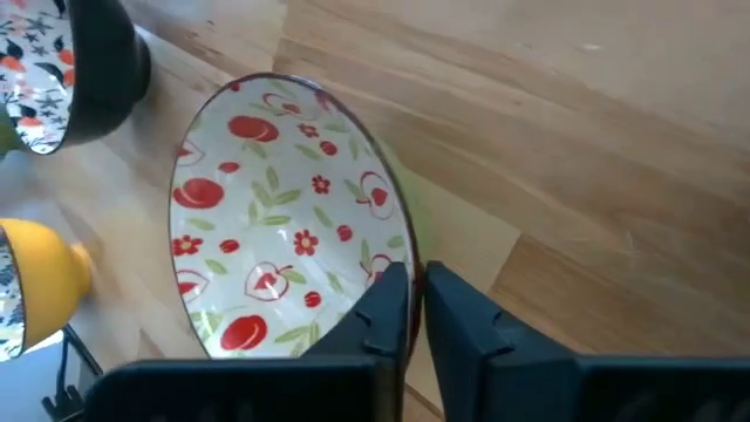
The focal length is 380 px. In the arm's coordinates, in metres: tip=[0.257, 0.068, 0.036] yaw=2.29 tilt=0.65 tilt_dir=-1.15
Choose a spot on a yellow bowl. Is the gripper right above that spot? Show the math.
Yellow bowl: at (42, 264)
Spot straight below the gripper: (481, 241)
Gap right in the image: about -0.337 m
Gap up in the image: about -0.058 m
Image right, in the arm's axes = (cos(yaw), sin(yaw)) = (cos(2.29), sin(2.29)) = (-0.659, 0.752)
Image up, in the arm's axes = (-sin(yaw), cos(yaw)) = (-0.752, -0.659)
Move = gap right * image right + gap up * image up = -0.337 * (-0.659, 0.752) + (-0.058) * (-0.752, -0.659) = (0.266, -0.215) m
Target = tip + move = (0.257, 0.068) + (0.266, -0.215) = (0.523, -0.147) m
Distance to move = sqrt(0.266^2 + (-0.215)^2) = 0.342 m
Lined up (within 0.02 m)? 0.342 >= 0.02, so no
